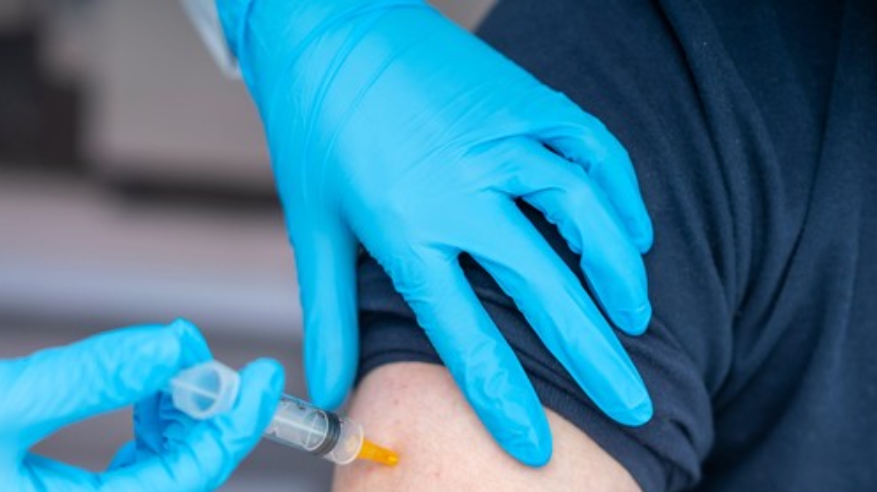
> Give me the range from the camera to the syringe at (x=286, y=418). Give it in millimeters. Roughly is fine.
Around 666 mm.
